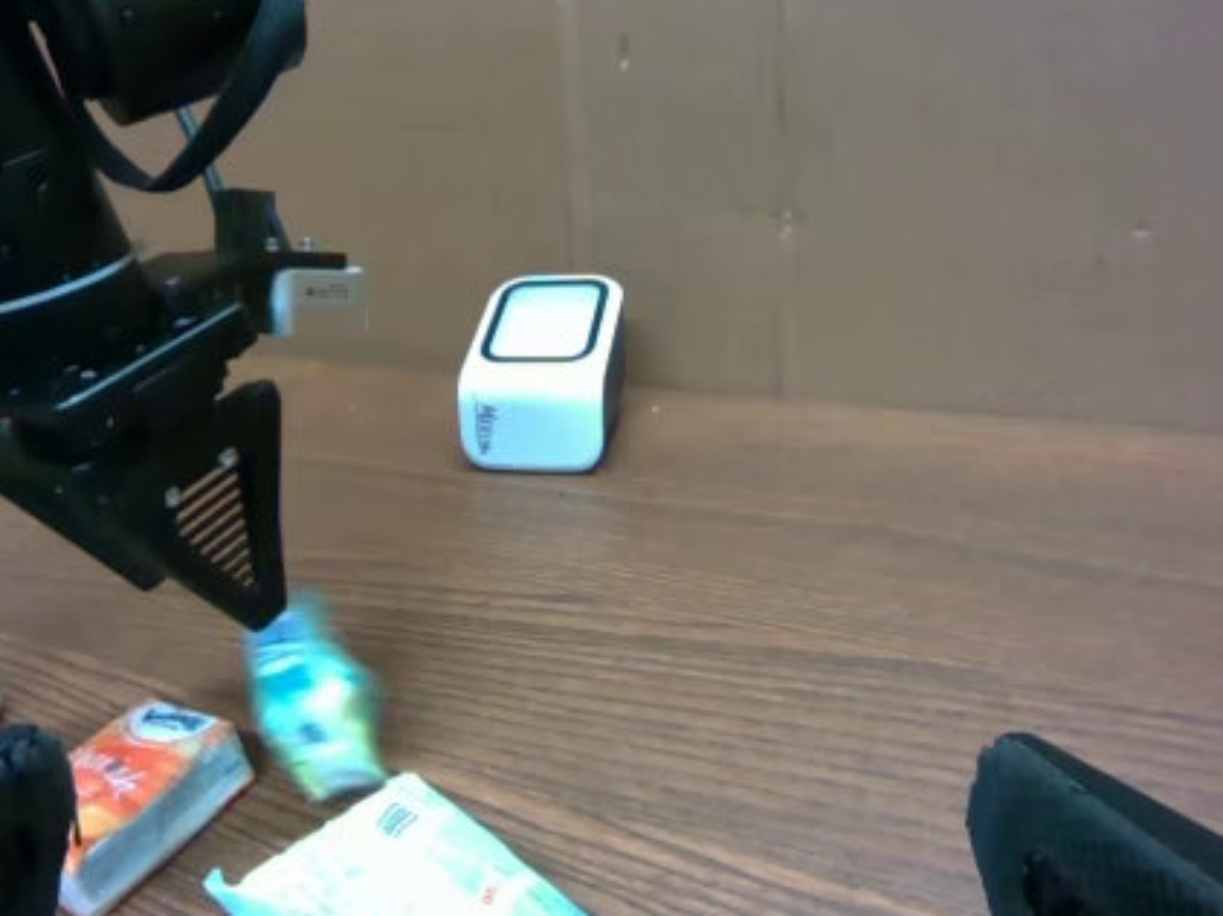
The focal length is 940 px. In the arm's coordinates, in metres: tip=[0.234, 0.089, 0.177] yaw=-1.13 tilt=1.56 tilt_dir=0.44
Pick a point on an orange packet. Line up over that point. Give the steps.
Orange packet: pixel (160, 769)
Where the gripper would land: below the image
Offset right in the image ≈ -0.148 m
Offset up in the image ≈ 0.177 m
Image right, in the arm's axes = (cos(yaw), sin(yaw)) = (cos(-1.13), sin(-1.13)) = (0.427, -0.904)
Image up, in the arm's axes = (-sin(yaw), cos(yaw)) = (0.904, 0.427)
Move = offset right × image right + offset up × image up = -0.148 × (0.427, -0.904) + 0.177 × (0.904, 0.427) = (0.097, 0.209) m
Goal = tip + move = (0.234, 0.089) + (0.097, 0.209) = (0.331, 0.298) m
Distance to move = √(0.097² + 0.209²) = 0.230 m
Lined up before moving (within 0.02 m)? 0.230 ≥ 0.02, so no
